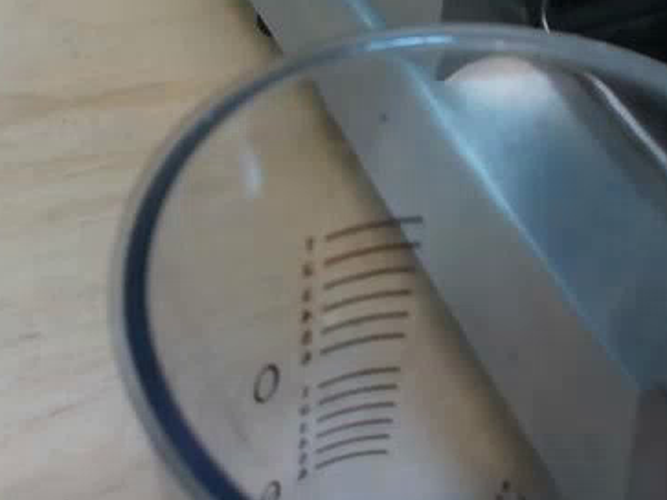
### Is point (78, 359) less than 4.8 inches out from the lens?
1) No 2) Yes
1) No

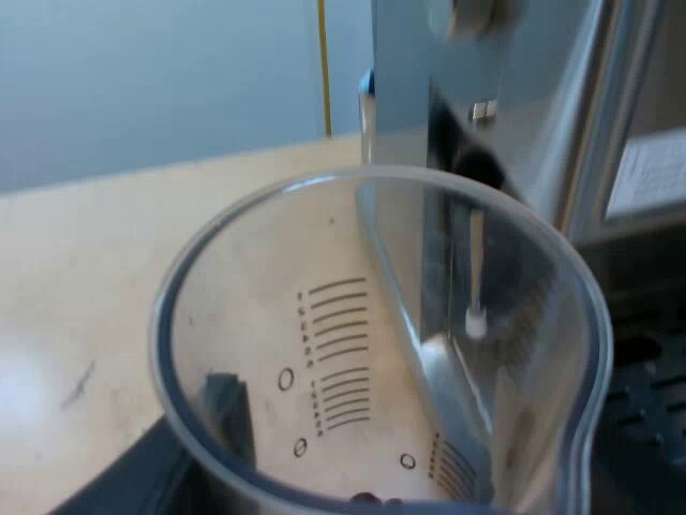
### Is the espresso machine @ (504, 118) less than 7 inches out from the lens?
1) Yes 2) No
2) No

